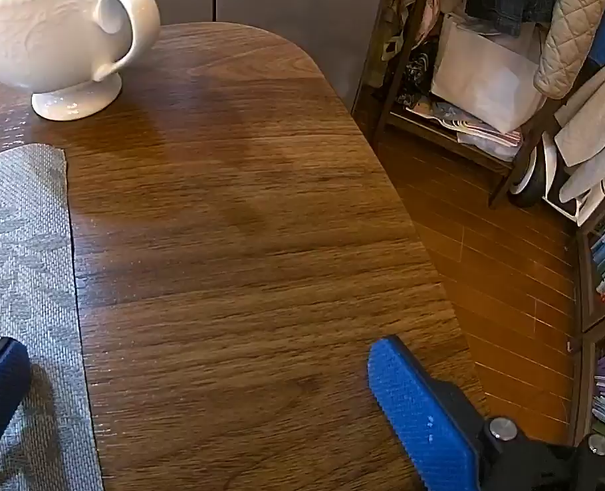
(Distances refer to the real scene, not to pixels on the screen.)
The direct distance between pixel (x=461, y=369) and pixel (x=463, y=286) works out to 109 centimeters.
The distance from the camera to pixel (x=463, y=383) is 12 centimeters.
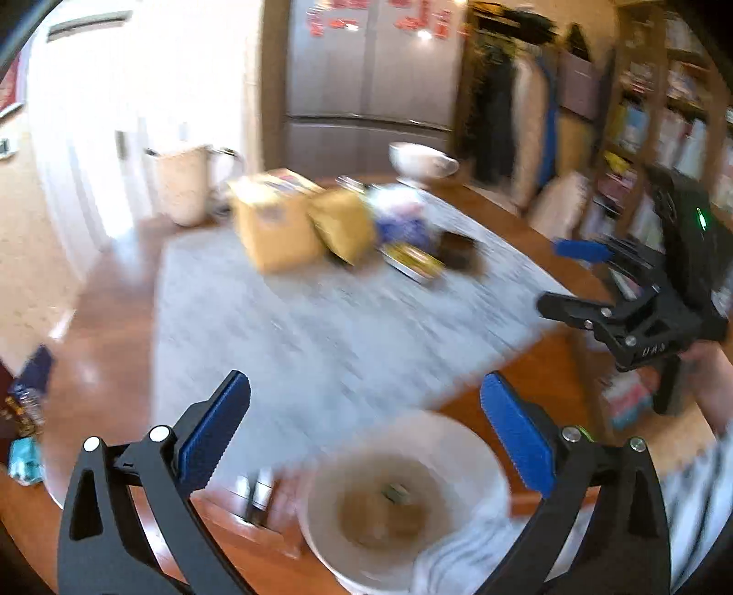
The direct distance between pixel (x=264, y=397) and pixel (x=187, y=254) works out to 22 centimeters.
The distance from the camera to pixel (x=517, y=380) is 19 centimeters.
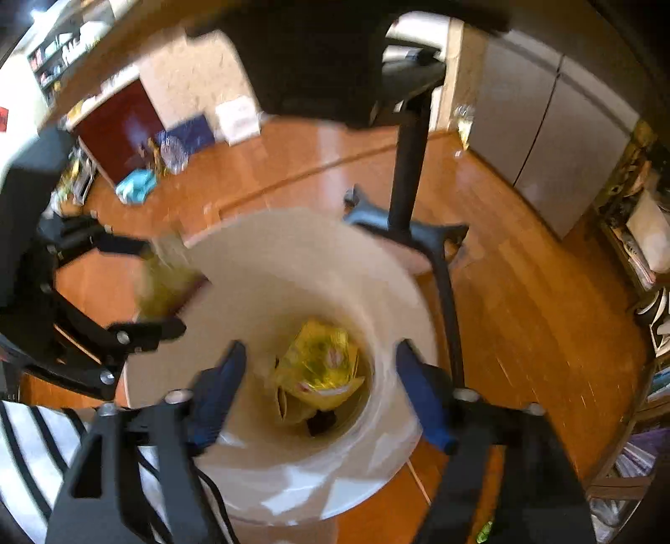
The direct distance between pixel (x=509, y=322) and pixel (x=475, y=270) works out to 20 centimeters.
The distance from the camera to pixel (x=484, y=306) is 65 centimeters.
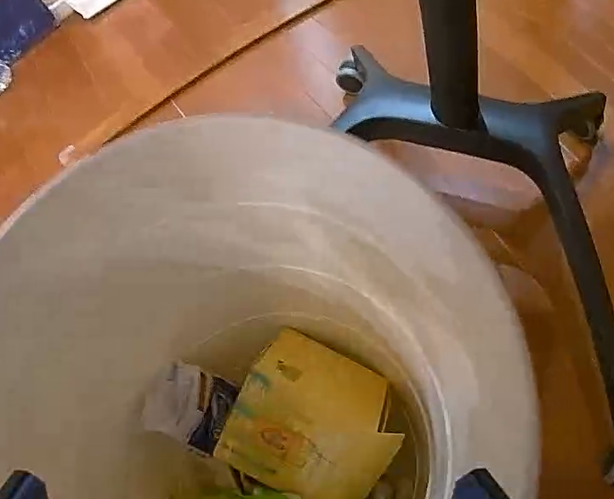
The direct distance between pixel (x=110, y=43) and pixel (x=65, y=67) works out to 16 centimeters.
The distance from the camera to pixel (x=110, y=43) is 138 centimeters.
